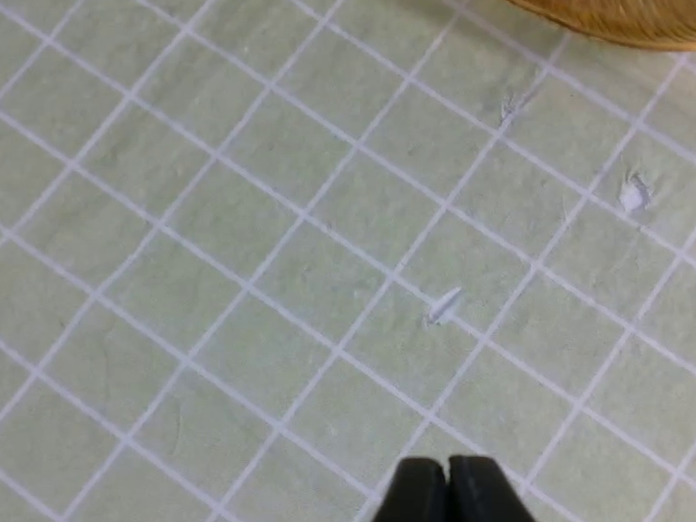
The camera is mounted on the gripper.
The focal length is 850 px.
Operator: Distance of point x=168, y=180 from the lens?
Robot: Approximately 385 millimeters
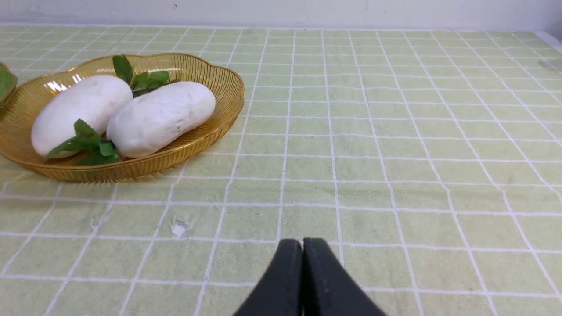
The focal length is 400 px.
Operator: Distance of point x=12, y=31 from the lens?
Robot: Approximately 708 millimeters
